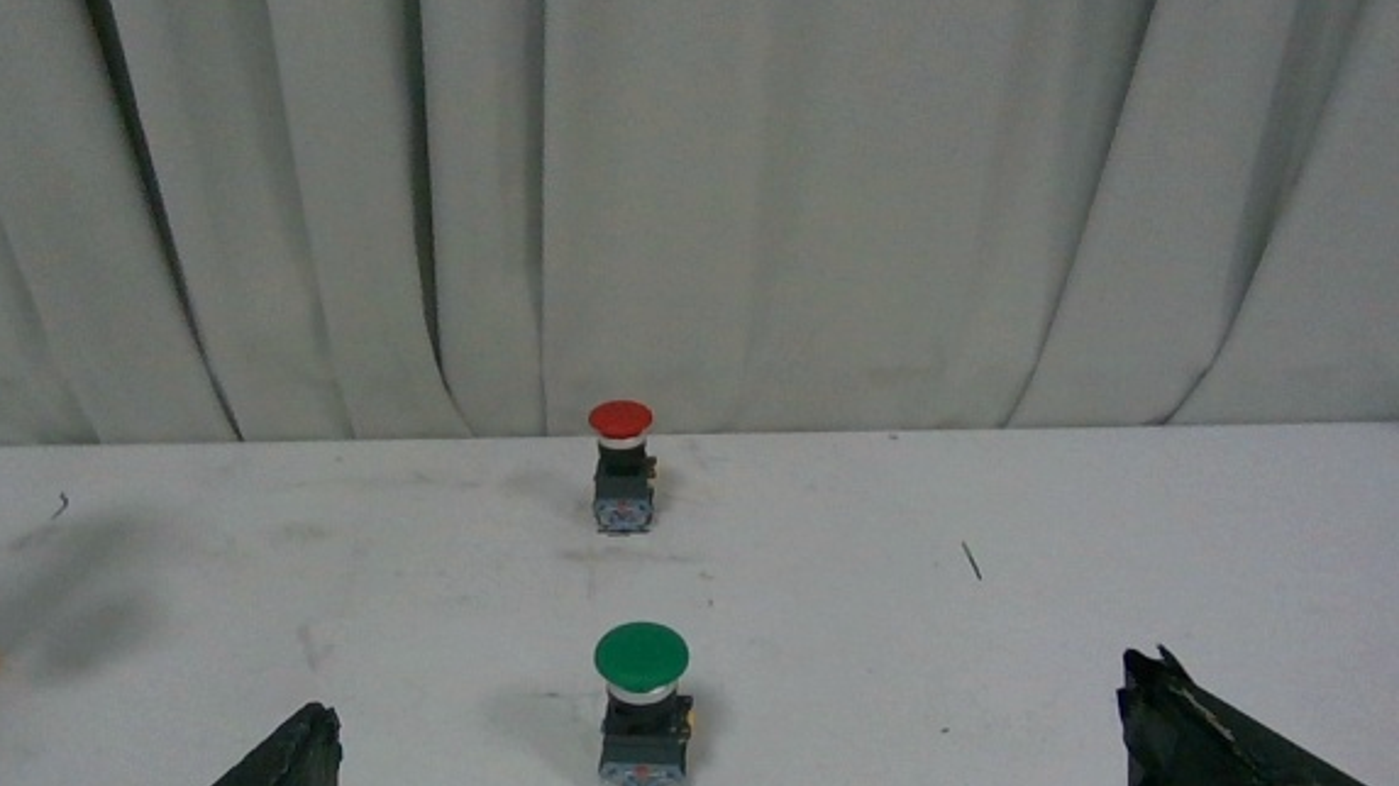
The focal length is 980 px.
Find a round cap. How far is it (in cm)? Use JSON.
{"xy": [643, 655], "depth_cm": 39.6}
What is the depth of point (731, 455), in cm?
68.1
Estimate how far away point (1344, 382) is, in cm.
66.9
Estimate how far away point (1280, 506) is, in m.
0.607
